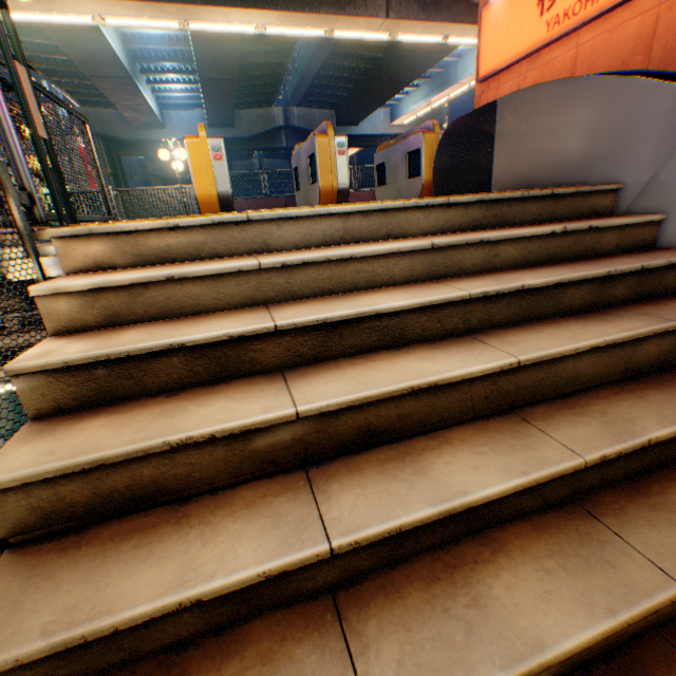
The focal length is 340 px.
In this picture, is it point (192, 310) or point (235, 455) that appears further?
point (192, 310)

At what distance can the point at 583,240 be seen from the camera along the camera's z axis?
238 cm

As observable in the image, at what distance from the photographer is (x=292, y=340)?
158cm

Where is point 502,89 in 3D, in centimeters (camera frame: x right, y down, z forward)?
(433, -656, 891)

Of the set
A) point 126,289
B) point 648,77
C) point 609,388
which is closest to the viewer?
point 126,289

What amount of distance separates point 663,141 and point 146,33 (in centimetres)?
2240

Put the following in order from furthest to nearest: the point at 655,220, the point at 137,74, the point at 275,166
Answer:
the point at 275,166, the point at 137,74, the point at 655,220

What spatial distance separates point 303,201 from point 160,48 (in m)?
19.3

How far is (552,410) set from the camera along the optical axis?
1.61 metres

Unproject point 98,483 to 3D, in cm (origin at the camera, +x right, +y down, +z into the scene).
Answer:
(-82, 50, 115)

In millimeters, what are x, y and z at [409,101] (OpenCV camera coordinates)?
(6055, -20047, 28703)

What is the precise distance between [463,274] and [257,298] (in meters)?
1.30

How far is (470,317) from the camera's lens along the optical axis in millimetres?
1847

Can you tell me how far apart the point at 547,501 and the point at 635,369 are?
1037 millimetres

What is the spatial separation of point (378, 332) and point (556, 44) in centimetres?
968

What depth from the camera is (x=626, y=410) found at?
5.13 feet

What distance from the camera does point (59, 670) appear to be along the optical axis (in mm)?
911

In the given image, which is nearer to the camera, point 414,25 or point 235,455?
point 235,455

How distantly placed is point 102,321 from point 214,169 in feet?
12.1

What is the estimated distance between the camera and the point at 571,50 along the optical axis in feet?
23.3

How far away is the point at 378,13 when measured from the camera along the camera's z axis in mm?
11656

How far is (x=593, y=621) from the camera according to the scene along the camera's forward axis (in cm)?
97
